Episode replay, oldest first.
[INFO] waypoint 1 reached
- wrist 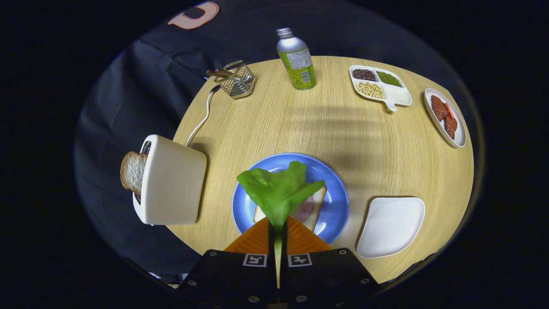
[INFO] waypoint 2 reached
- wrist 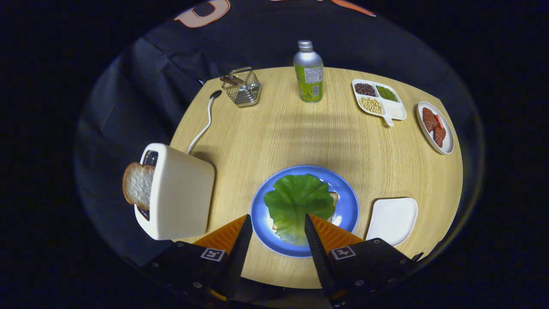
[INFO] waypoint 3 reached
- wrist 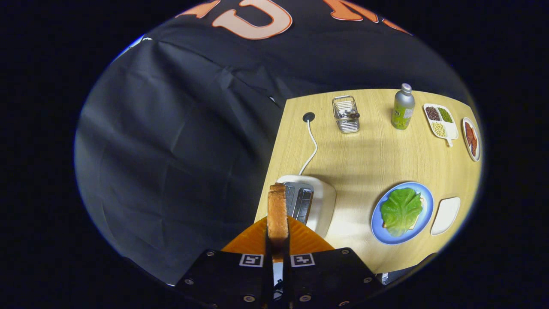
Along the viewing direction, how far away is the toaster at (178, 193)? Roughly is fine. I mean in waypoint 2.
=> Maybe 21 cm.
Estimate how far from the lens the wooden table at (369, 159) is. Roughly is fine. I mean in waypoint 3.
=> Its depth is about 37 cm.
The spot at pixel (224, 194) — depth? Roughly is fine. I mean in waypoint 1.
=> I'd estimate 30 cm.
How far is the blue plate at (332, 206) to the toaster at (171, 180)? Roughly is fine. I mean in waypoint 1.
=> ~31 cm
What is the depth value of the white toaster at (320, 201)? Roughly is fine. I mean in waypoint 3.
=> About 26 cm.
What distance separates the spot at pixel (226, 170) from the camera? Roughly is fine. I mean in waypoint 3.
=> Estimated at 75 cm.
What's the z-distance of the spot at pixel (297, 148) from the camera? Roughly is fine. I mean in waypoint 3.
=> 53 cm, roughly.
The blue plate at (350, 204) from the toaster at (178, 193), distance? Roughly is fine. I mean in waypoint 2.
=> My estimate is 32 cm.
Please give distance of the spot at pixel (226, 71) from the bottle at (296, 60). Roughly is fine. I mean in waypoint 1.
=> The distance is about 16 cm.
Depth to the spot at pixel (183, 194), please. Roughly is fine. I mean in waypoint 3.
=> It's 56 cm away.
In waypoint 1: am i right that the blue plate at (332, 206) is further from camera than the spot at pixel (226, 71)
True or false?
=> false
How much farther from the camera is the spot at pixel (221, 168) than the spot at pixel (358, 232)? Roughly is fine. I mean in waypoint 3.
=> Roughly 42 cm.
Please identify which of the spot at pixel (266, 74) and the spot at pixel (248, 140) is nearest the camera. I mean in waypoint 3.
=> The spot at pixel (266, 74), it seems.
